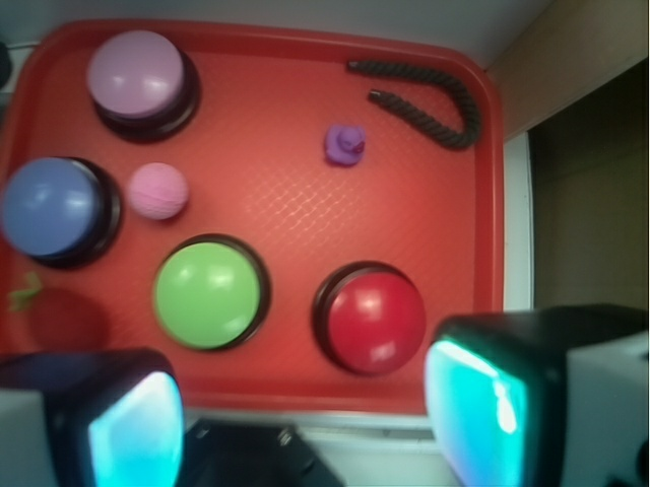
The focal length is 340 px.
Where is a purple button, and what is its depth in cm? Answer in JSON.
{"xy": [136, 66], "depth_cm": 24.1}
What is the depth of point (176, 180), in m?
0.24
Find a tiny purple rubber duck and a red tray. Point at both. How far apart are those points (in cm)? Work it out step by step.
Tiny purple rubber duck: at (343, 141), depth ≈ 25.6 cm
Red tray: at (418, 208), depth ≈ 27.9 cm
Difference in the image plane ≈ 8.1 cm
Depth difference = 27.9 − 25.6 = 2.3 cm
Distance = √(difference in the image plane² + depth difference²) = √(8.1² + 2.3²) = 8.4 cm
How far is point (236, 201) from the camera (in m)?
0.26
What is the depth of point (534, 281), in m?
0.29
